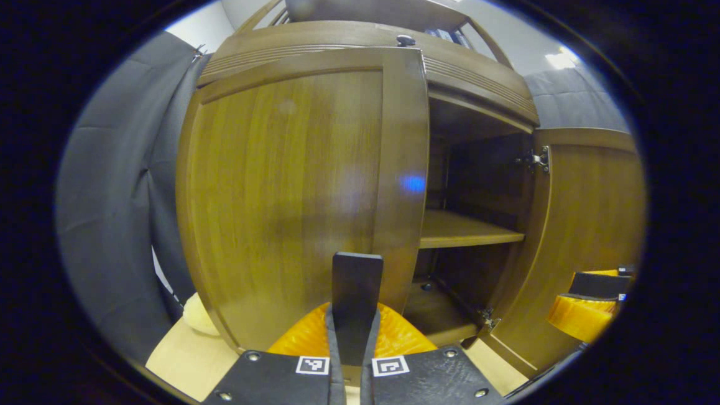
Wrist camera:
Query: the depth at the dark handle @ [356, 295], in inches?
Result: 4.9 inches.
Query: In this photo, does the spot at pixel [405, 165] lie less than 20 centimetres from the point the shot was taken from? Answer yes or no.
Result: yes
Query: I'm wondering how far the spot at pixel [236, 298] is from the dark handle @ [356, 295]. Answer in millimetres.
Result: It's about 211 millimetres.
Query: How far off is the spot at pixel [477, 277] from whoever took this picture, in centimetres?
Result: 42.2 centimetres, roughly.
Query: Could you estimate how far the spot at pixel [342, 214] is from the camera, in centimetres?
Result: The spot at pixel [342, 214] sits about 18.3 centimetres away.
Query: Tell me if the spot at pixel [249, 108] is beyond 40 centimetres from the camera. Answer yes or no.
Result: no
